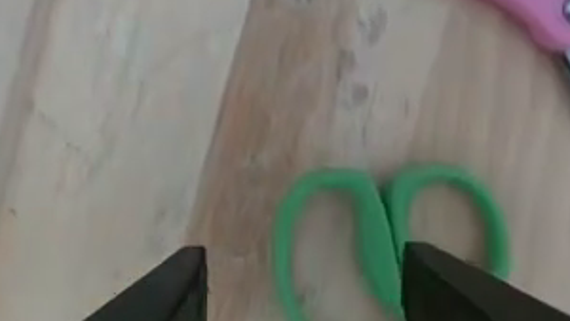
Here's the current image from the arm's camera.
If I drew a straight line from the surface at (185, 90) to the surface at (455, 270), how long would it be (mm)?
76 mm

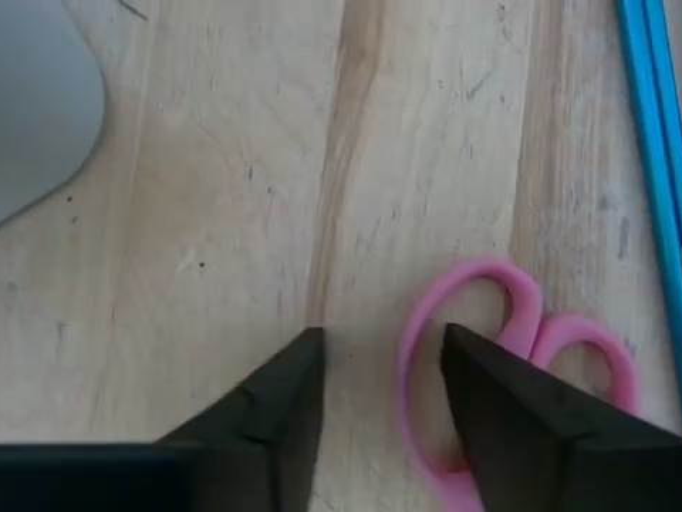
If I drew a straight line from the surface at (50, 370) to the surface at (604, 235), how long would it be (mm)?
128 mm

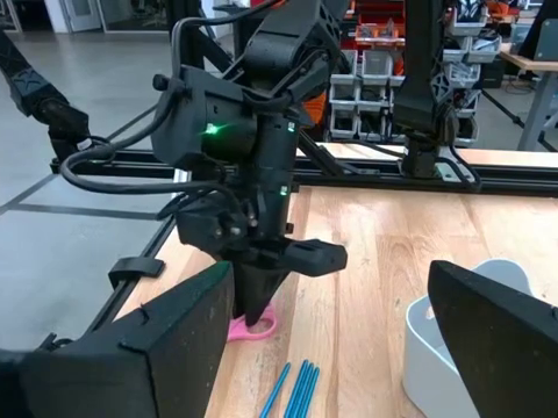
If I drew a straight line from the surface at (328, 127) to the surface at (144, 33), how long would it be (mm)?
5458 mm

